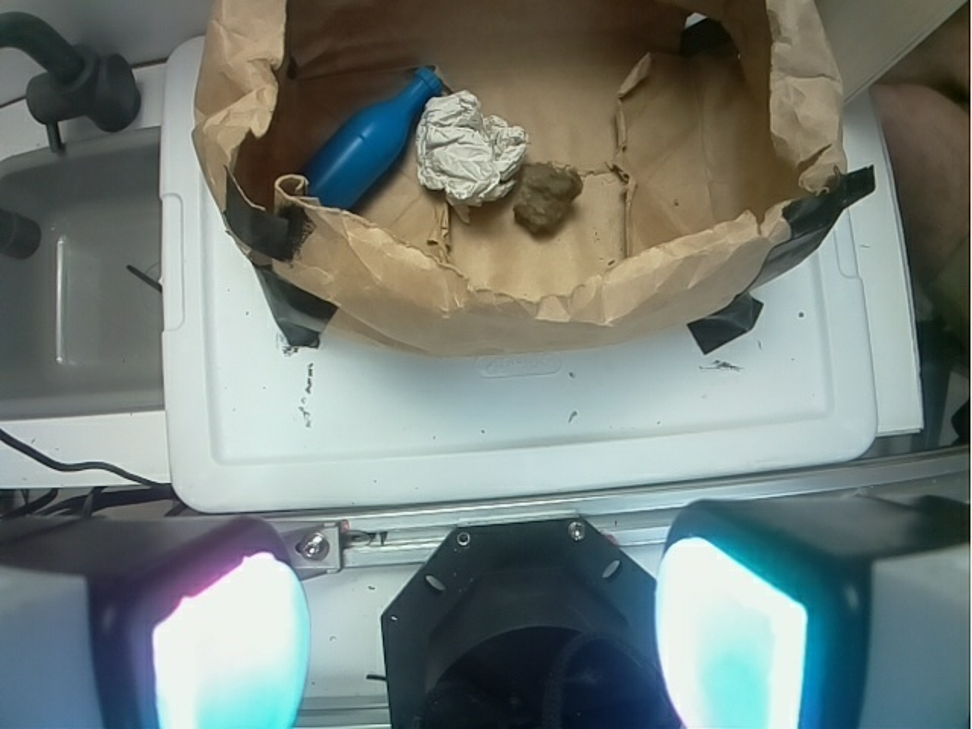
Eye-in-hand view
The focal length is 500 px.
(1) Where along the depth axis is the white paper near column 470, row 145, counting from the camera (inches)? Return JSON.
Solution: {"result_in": 10.1}
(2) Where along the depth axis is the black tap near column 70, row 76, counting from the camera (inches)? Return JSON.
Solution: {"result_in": 10.8}
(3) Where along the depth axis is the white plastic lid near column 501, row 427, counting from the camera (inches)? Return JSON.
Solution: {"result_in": 11.2}
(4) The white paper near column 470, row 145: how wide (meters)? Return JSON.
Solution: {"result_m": 0.060}
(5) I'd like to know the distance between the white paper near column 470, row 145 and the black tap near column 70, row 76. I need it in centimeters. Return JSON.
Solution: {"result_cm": 25.0}
